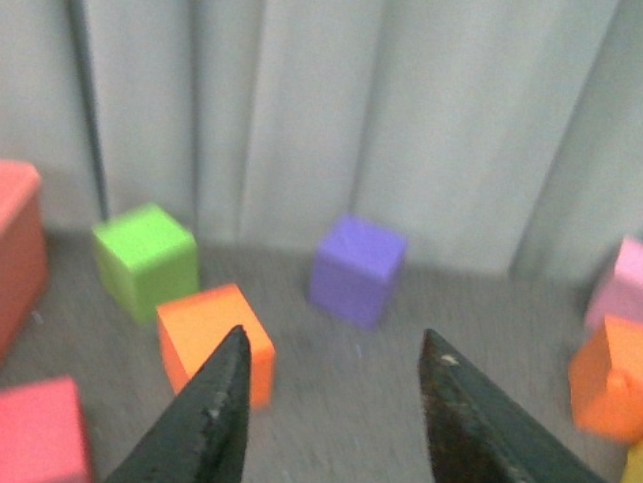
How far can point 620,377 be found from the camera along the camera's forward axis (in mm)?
387

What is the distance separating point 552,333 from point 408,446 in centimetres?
19.5

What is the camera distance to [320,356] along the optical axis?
0.441 meters

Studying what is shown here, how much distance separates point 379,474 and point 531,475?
0.325 m

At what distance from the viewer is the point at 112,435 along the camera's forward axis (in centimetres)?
35.5

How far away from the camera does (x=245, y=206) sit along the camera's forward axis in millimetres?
515

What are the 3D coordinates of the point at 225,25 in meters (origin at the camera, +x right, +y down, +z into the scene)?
(-0.077, -0.174, 0.434)

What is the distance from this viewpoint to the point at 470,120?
459 mm

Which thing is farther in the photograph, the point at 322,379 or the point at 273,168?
the point at 273,168

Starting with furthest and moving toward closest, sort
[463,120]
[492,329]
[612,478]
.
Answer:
[492,329], [463,120], [612,478]

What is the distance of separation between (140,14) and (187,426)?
0.402 m

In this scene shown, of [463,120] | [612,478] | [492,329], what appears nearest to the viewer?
[612,478]

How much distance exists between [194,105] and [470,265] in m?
0.307

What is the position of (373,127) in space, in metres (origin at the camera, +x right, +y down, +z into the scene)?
(0.045, -0.100, 0.483)

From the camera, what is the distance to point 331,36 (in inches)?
16.25

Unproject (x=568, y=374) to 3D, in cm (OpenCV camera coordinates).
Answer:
(20.3, 11.0, 46.3)

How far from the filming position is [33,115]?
456mm

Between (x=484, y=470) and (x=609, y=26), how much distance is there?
459 millimetres

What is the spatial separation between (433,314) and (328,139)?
0.183 metres

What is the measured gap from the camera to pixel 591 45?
433 mm

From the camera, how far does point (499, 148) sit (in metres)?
0.471

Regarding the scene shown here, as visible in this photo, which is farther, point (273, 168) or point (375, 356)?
point (273, 168)

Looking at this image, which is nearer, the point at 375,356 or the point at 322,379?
the point at 322,379
